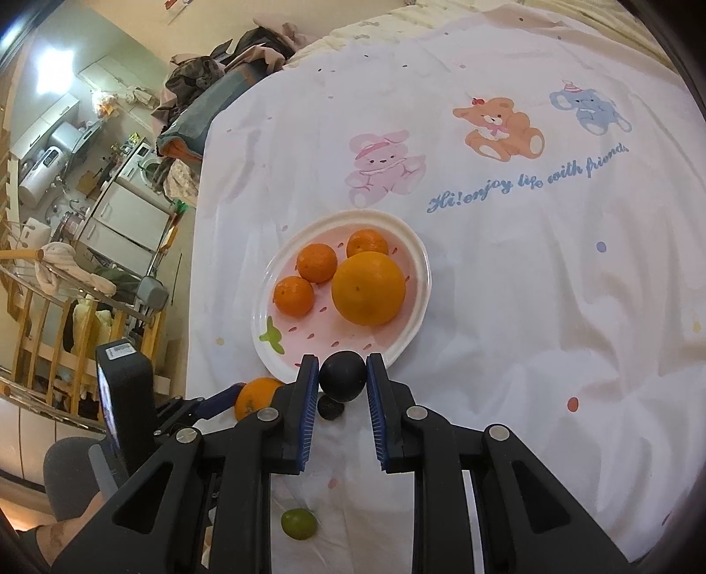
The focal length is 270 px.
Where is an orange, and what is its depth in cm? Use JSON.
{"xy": [369, 289], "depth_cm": 21.5}
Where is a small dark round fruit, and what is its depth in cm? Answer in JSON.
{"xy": [344, 373], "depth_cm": 11.5}
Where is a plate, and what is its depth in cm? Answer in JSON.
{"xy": [283, 339], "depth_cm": 28.8}
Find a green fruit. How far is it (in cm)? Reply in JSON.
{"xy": [300, 525], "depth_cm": 16.7}
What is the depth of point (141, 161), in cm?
197.7
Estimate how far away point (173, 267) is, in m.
1.852
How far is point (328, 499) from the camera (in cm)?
18.6
